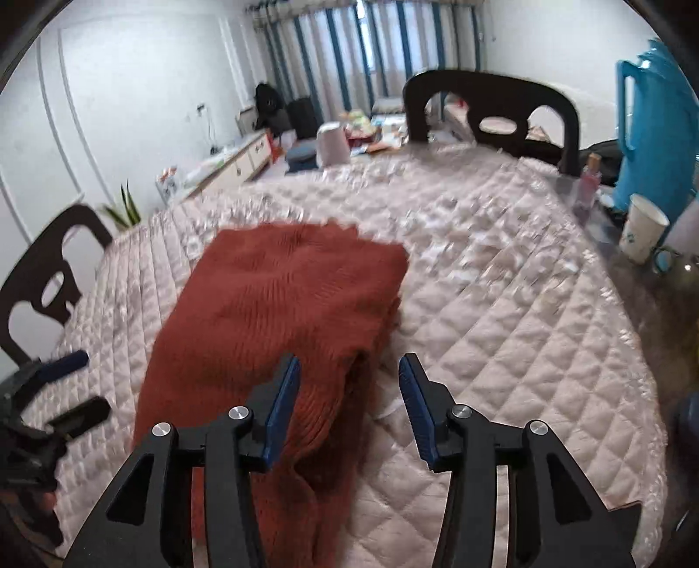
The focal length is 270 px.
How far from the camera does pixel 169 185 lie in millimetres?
1397

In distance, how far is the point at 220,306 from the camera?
0.606ft

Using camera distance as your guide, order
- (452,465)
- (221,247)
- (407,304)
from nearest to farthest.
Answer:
(452,465), (407,304), (221,247)

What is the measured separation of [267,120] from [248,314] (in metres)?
3.592

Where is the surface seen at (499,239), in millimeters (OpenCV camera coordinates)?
(170, -61, 263)

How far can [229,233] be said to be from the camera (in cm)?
27.9

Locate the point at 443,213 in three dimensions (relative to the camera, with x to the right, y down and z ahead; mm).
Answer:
(120, -101, 311)

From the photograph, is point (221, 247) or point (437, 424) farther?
point (221, 247)

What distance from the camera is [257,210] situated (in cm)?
39.7

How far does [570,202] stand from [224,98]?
3185 millimetres

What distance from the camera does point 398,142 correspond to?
1314 mm

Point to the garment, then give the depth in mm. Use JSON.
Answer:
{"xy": [284, 306], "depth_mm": 177}

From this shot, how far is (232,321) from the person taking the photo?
17.6 cm

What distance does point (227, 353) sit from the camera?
156 mm

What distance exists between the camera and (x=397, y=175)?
399 mm

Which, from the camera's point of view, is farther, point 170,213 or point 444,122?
point 444,122

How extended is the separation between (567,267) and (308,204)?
1.147 ft

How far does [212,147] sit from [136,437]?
2682 mm
